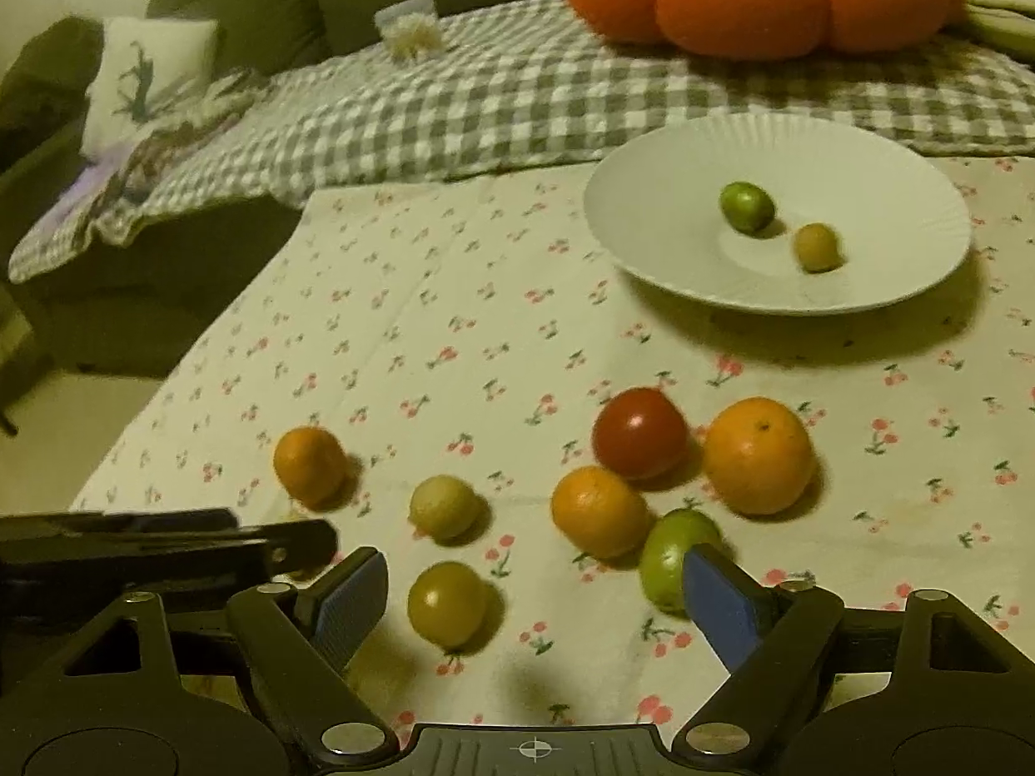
The span of the yellow-green fruit at (447, 604) from edge to edge is 30 millimetres.
By my estimate, the yellow-green fruit at (447, 604) is 206 millimetres from the camera.
